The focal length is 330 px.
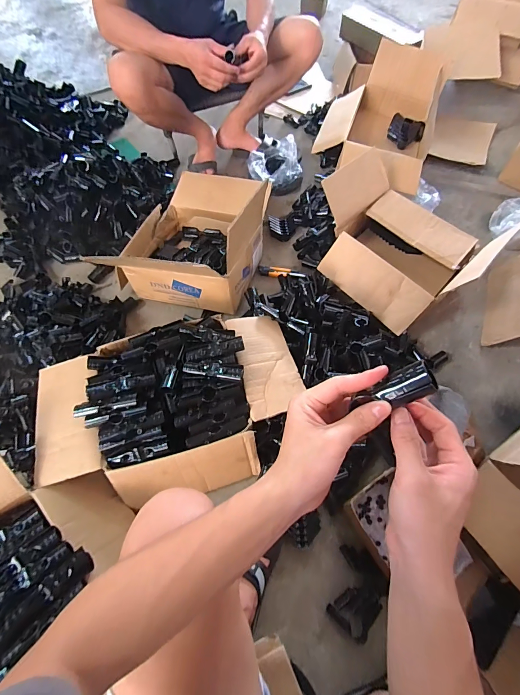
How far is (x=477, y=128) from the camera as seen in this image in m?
1.337

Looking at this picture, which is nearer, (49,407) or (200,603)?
(200,603)

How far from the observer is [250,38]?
3.006 feet

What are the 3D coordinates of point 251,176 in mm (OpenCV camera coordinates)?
(-31, -641, 1222)

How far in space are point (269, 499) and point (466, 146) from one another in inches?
66.03

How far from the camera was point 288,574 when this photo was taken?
702 mm

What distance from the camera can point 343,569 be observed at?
2.280 feet

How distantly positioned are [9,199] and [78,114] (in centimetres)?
49.8

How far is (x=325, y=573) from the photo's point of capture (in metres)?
0.699

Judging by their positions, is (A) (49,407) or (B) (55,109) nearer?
(A) (49,407)

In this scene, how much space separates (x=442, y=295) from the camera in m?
0.877

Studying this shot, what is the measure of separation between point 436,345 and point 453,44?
1590 mm

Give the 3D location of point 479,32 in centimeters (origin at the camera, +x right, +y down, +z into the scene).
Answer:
(99.2, -141.9, 141.4)

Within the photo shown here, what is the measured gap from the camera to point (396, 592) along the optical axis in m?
0.291

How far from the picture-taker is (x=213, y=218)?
1.073m

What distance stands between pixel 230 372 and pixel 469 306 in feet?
2.603

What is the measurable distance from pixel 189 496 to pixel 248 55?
113.9 cm

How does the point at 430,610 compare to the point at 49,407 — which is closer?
the point at 430,610

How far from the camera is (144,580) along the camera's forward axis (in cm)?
28.4

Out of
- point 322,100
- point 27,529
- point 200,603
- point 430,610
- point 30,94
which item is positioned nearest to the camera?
point 430,610

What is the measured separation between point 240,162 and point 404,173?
65.2 cm

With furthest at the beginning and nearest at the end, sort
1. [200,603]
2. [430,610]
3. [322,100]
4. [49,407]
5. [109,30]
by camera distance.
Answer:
[322,100]
[109,30]
[49,407]
[200,603]
[430,610]

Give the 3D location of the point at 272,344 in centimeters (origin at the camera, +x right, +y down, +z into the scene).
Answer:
(3.1, -0.8, 81.6)
